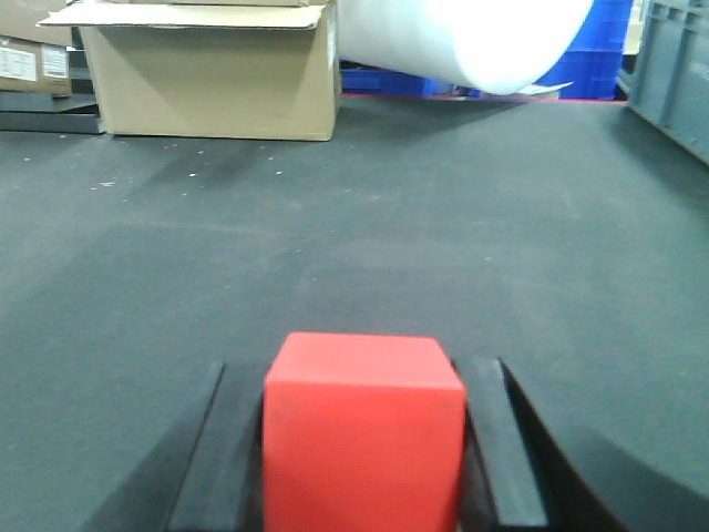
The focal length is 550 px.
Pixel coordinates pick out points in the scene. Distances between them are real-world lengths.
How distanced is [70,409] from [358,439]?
466 mm

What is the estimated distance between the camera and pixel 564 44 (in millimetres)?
1250

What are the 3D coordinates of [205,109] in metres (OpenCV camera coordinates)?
(-0.287, -0.269, 1.065)

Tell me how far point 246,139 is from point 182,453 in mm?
1057

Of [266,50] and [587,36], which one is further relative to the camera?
[587,36]

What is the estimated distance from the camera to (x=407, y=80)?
1.384 metres

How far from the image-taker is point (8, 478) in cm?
41.2

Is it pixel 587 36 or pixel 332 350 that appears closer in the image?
pixel 332 350

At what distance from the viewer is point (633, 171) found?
915mm

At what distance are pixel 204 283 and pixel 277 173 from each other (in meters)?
0.342

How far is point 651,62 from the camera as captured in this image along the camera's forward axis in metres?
1.121

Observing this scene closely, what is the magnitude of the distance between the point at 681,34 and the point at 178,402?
105.9 cm

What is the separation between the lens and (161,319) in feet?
1.918

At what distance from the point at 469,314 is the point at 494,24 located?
70.7cm

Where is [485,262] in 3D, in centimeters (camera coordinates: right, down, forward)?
(16.2, 1.7, 67.7)

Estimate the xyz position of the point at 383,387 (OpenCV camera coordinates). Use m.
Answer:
(0.005, 0.022, 0.089)

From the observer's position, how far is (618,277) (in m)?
0.642

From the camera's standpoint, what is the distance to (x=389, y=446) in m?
0.091

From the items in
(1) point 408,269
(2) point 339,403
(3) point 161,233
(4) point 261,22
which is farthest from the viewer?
(4) point 261,22

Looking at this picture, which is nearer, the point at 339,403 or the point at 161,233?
the point at 339,403

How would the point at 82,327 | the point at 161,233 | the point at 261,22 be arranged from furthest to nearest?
the point at 261,22 > the point at 161,233 > the point at 82,327

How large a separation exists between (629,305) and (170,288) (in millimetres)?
510

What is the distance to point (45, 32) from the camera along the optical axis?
48.26 inches
